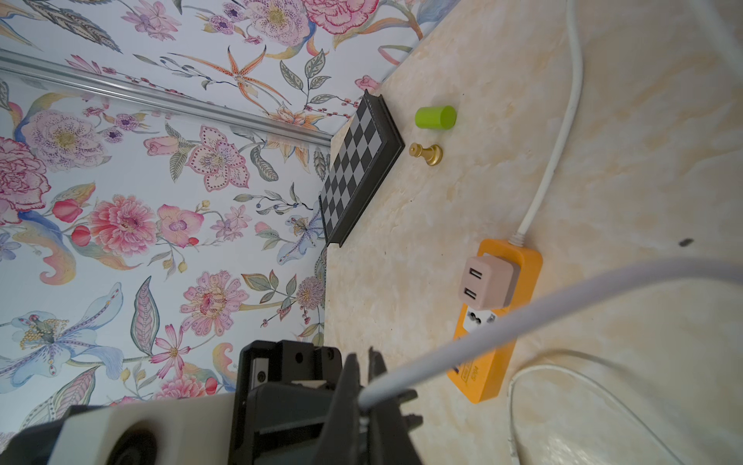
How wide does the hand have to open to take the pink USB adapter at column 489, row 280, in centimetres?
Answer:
Around 5.1 cm, I'd say.
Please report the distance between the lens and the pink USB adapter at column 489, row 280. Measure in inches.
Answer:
8.6 in.
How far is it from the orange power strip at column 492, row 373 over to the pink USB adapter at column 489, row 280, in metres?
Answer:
It's about 0.109 m.
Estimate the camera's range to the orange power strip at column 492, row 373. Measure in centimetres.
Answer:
Somewhere near 26.2 cm.
